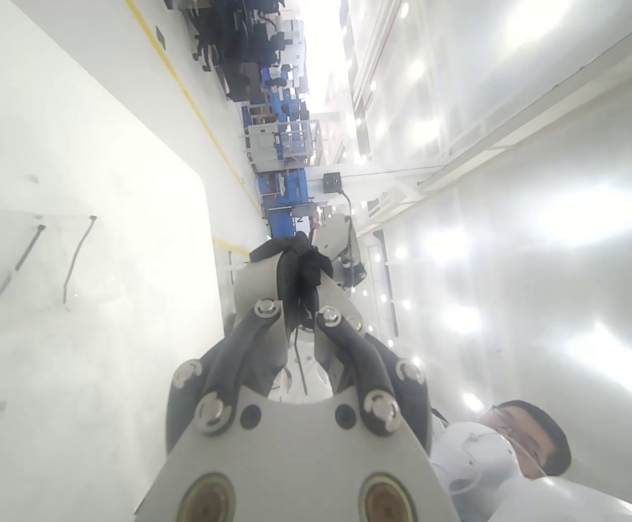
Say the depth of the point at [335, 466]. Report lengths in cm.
5.1 cm.
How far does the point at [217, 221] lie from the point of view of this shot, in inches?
The camera is 104.1 in from the point at [217, 221].
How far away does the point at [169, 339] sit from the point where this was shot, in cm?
Roughly 41.7 cm from the viewpoint.
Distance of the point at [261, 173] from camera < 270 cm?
no
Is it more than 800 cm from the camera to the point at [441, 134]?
no
